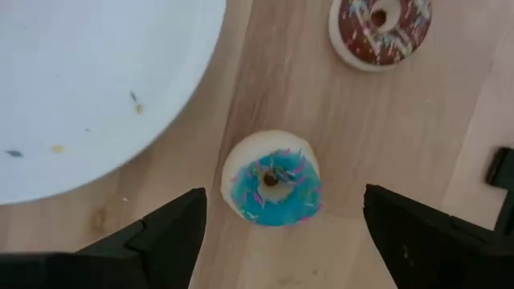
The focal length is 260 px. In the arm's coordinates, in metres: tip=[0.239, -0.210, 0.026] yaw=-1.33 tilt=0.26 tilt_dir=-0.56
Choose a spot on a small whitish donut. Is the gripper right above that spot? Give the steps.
Small whitish donut: pixel (270, 177)
Spot straight below the gripper: (273, 180)
Error right in the picture ≈ -0.001 m
Error up in the picture ≈ 0.001 m
Picture right, in the arm's axes = (cos(yaw), sin(yaw)) = (cos(-1.33), sin(-1.33)) = (0.238, -0.971)
Picture up, in the arm's axes = (-sin(yaw), cos(yaw)) = (0.971, 0.238)
Move = error right × picture right + error up × picture up = -0.001 × (0.238, -0.971) + 0.001 × (0.971, 0.238) = (0.001, 0.001) m
Goal = tip + move = (0.239, -0.210) + (0.001, 0.001) = (0.240, -0.209) m
Distance to move = √(0.001² + 0.001²) = 0.001 m
Lined up (within 0.02 m)? 0.001 < 0.02, so yes
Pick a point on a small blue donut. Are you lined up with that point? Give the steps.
Small blue donut: pixel (287, 164)
Spot straight below the gripper: (273, 180)
Error right in the picture ≈ 0.006 m
Error up in the picture ≈ 0.009 m
Picture right, in the arm's axes = (cos(yaw), sin(yaw)) = (cos(-1.33), sin(-1.33)) = (0.238, -0.971)
Picture up, in the arm's axes = (-sin(yaw), cos(yaw)) = (0.971, 0.238)
Move = error right × picture right + error up × picture up = 0.006 × (0.238, -0.971) + 0.009 × (0.971, 0.238) = (0.010, -0.004) m
Goal = tip + move = (0.239, -0.210) + (0.010, -0.004) = (0.249, -0.214) m
Distance to move = √(0.010² + (-0.004)²) = 0.011 m
Lined up (within 0.02 m)? 0.011 < 0.02, so yes
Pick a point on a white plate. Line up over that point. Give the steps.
White plate: pixel (90, 50)
Spot straight below the gripper: (273, 180)
Error right in the picture ≈ -0.079 m
Error up in the picture ≈ 0.060 m
Picture right, in the arm's axes = (cos(yaw), sin(yaw)) = (cos(-1.33), sin(-1.33)) = (0.238, -0.971)
Picture up, in the arm's axes = (-sin(yaw), cos(yaw)) = (0.971, 0.238)
Move = error right × picture right + error up × picture up = -0.079 × (0.238, -0.971) + 0.060 × (0.971, 0.238) = (0.039, 0.091) m
Goal = tip + move = (0.239, -0.210) + (0.039, 0.091) = (0.278, -0.119) m
Distance to move = √(0.039² + 0.091²) = 0.099 m
Lined up before moving (within 0.02 m)? 0.099 ≥ 0.02, so no
